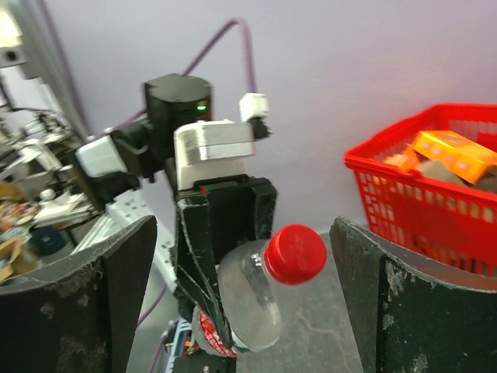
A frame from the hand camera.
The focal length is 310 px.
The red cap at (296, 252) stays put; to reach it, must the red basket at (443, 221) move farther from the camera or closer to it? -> Closer.
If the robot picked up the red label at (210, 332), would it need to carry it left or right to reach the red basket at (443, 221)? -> Right.
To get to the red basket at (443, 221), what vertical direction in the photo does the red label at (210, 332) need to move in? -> Up.
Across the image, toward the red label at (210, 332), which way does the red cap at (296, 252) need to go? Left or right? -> Left.
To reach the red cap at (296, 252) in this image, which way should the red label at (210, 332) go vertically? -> Up.
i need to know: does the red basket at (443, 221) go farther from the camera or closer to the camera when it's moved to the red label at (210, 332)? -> Closer.
